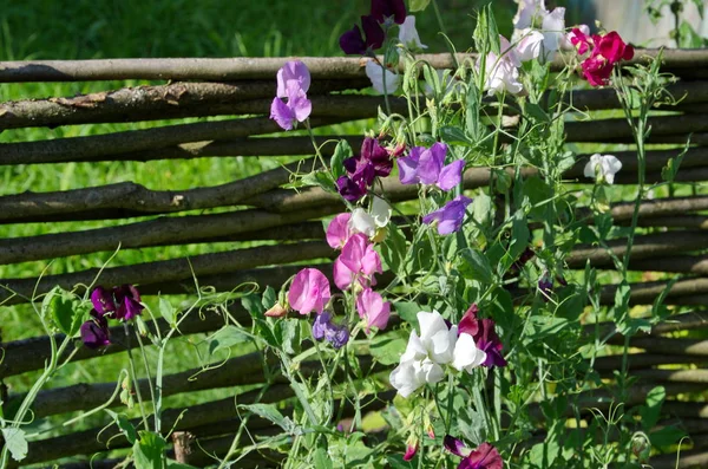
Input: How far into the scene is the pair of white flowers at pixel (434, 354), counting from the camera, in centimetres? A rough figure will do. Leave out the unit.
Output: 116
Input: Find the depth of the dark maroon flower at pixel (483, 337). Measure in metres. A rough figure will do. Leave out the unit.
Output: 1.21
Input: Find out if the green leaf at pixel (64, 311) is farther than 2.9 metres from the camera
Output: Nope
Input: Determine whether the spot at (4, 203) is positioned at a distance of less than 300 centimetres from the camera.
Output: Yep
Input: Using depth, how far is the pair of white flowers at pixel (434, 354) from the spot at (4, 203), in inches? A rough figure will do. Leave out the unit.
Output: 18
